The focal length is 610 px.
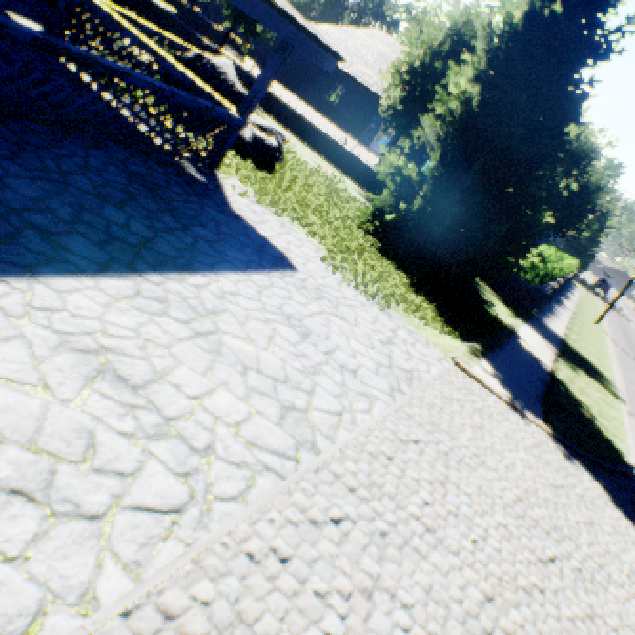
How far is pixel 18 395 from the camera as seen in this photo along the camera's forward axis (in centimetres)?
384

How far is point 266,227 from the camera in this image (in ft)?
32.6

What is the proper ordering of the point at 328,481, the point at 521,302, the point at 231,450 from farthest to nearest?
1. the point at 521,302
2. the point at 328,481
3. the point at 231,450

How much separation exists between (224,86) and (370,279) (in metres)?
5.75

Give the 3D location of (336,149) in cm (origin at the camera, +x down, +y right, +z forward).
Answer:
(-631, 73, 2202)

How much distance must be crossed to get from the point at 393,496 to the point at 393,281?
6670mm

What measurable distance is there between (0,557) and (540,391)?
33.4ft

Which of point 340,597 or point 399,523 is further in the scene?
point 399,523

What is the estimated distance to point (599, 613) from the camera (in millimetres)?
5872

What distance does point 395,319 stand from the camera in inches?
396

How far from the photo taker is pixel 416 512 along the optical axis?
5.42 metres

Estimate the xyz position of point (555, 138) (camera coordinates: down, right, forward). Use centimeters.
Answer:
(-452, 598, 1449)

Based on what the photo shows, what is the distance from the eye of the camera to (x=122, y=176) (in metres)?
7.92

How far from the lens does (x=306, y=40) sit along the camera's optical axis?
9.36m

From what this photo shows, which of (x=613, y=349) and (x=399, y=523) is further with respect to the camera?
(x=613, y=349)

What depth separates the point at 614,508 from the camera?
8.66 m

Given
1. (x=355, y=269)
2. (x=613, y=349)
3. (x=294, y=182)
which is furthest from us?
(x=613, y=349)

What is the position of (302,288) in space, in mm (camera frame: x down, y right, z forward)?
(-443, -194, 8513)

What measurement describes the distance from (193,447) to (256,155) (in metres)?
9.99

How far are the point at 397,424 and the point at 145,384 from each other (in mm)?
3018

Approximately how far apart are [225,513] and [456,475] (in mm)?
3136

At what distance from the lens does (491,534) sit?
5818 millimetres

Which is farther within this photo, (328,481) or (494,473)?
(494,473)
